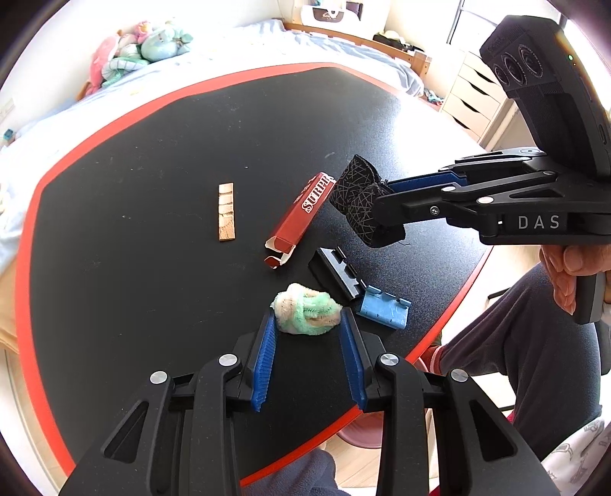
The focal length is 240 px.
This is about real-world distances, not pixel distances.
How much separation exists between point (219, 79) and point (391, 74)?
2.142 ft

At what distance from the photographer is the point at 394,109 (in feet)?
1.026

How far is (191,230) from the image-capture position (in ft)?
0.549

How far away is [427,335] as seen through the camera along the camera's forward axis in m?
0.147

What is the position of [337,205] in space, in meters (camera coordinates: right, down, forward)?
(0.021, -0.038, 0.168)

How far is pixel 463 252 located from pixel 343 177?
0.438 ft

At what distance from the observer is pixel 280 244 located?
154mm

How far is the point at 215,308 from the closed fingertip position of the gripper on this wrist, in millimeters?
61

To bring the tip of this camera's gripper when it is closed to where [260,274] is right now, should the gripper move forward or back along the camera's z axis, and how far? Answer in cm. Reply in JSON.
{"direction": "forward", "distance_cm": 2.6}

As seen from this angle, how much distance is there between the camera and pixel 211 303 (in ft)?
0.470

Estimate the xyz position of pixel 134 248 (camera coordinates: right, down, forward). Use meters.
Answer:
(-0.142, -0.008, 0.154)

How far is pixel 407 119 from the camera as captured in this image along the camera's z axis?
0.302m

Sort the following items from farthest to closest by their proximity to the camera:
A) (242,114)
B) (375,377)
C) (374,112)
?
(374,112), (242,114), (375,377)

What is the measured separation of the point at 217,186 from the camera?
0.191 meters

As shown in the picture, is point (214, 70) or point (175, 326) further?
point (214, 70)

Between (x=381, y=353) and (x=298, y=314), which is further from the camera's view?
(x=298, y=314)

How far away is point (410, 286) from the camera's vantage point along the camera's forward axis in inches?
6.46

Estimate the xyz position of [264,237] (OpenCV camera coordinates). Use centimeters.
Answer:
(-3.2, -1.5, 17.1)

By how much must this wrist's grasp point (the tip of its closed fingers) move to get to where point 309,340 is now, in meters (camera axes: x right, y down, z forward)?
(0.001, 0.016, 0.009)

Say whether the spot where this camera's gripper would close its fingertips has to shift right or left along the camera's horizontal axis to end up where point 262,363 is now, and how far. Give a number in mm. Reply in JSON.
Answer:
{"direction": "left", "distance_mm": 17}

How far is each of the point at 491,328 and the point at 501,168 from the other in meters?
0.313

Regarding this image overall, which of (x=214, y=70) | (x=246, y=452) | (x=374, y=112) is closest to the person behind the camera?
(x=246, y=452)

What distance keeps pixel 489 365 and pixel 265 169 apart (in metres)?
0.438

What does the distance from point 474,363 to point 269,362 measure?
0.407 m

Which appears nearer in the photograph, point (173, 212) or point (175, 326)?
point (175, 326)

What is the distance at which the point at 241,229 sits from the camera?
17.2cm

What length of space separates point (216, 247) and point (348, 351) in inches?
4.71
